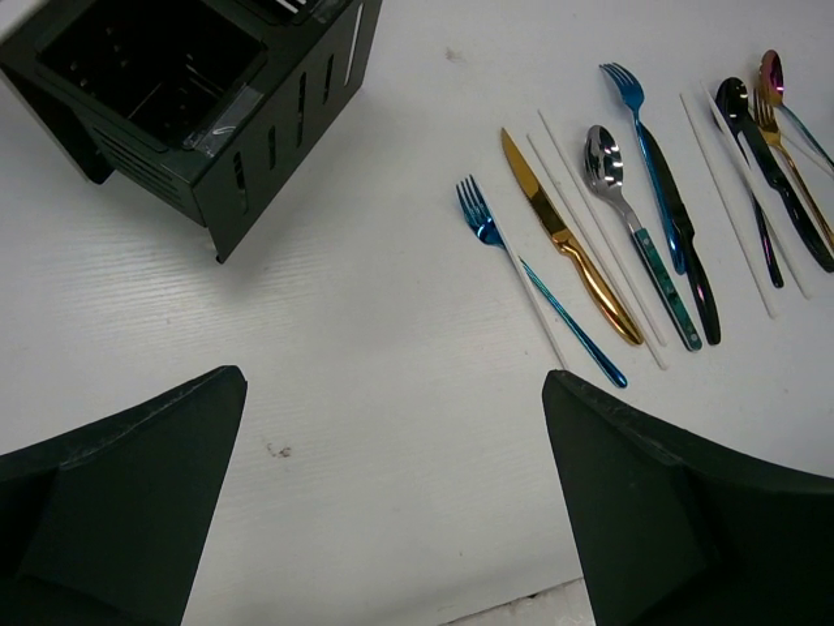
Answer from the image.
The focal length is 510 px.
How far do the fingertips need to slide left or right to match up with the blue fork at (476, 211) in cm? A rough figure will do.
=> 6 centimetres right
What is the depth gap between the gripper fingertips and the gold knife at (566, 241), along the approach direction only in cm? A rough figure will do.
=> 24 centimetres
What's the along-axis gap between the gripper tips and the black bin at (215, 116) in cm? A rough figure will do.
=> 15 centimetres
